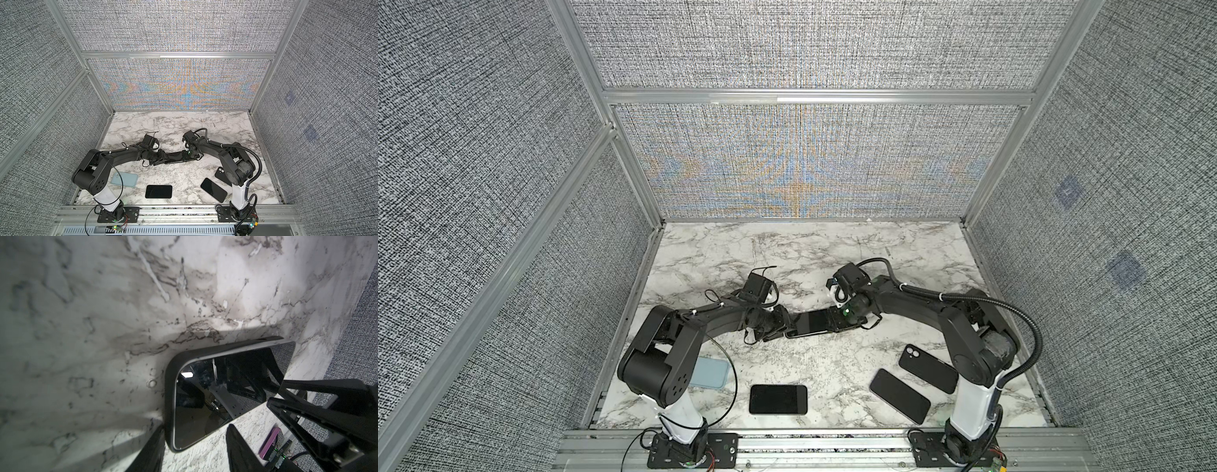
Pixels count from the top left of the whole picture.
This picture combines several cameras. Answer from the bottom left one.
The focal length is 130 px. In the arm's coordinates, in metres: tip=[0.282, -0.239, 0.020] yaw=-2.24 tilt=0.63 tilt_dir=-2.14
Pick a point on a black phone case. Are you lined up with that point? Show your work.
Black phone case: at (170, 383)
Spot straight below the gripper: (190, 429)
Error right in the picture ~ -0.010 m
Error up in the picture ~ 0.039 m
Picture right, in the arm's axes = (cos(yaw), sin(yaw)) = (cos(-2.24), sin(-2.24)) = (-0.620, -0.784)
Picture up, in the arm's axes = (-sin(yaw), cos(yaw)) = (0.784, -0.620)
Move = error right * picture right + error up * picture up = -0.010 * (-0.620, -0.784) + 0.039 * (0.784, -0.620) = (0.037, -0.016) m
Goal = tip + move = (0.282, -0.239) + (0.037, -0.016) = (0.319, -0.255) m
Length of the move = sqrt(0.037**2 + (-0.016)**2) = 0.040 m
Lined up (within 0.02 m)? 0.040 >= 0.02, so no
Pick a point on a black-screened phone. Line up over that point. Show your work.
Black-screened phone: at (215, 391)
Spot straight below the gripper: (190, 429)
Error right in the picture ~ 0.022 m
Error up in the picture ~ 0.022 m
Picture right, in the arm's axes = (cos(yaw), sin(yaw)) = (cos(-2.24), sin(-2.24)) = (-0.620, -0.784)
Picture up, in the arm's axes = (-sin(yaw), cos(yaw)) = (0.784, -0.620)
Move = error right * picture right + error up * picture up = 0.022 * (-0.620, -0.784) + 0.022 * (0.784, -0.620) = (0.004, -0.031) m
Goal = tip + move = (0.282, -0.239) + (0.004, -0.031) = (0.286, -0.270) m
Length of the move = sqrt(0.004**2 + (-0.031)**2) = 0.031 m
Already lined up (within 0.02 m)? 0.031 >= 0.02, so no
